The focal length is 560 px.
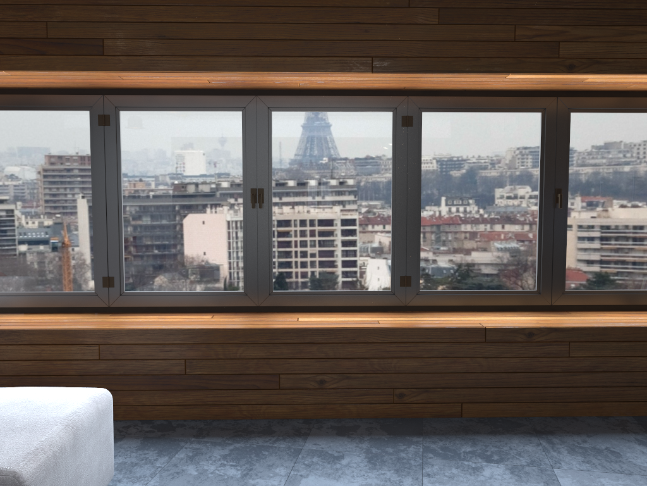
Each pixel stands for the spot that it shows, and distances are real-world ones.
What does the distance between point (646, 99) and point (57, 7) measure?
11.7ft

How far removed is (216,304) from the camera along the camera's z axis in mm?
3626

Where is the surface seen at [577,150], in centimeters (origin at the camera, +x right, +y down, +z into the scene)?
(165, -59, 363)

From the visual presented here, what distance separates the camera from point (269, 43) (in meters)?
3.08

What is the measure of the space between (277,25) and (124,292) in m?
1.91

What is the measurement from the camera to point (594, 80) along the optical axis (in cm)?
329

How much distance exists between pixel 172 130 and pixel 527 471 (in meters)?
2.78

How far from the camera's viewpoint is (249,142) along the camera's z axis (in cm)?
356

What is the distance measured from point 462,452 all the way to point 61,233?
2.74 metres

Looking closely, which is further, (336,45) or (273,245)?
(273,245)

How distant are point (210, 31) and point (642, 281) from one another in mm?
3137

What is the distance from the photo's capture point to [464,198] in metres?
3.63

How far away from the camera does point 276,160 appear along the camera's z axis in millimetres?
3589

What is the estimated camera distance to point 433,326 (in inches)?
127

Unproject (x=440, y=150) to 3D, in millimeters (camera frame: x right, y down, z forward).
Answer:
(751, -585, 3609)

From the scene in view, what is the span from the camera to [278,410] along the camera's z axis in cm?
322

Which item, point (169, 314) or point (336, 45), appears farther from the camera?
point (169, 314)

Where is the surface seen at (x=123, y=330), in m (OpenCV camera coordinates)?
(-1.13, 0.50, 3.17)

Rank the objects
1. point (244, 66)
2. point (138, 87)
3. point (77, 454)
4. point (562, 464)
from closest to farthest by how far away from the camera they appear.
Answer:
point (77, 454)
point (562, 464)
point (244, 66)
point (138, 87)

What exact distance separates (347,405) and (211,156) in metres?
1.75

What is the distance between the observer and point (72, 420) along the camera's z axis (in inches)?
82.1

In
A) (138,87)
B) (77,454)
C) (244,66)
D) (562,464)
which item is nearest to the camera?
(77,454)

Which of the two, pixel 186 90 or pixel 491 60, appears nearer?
pixel 491 60
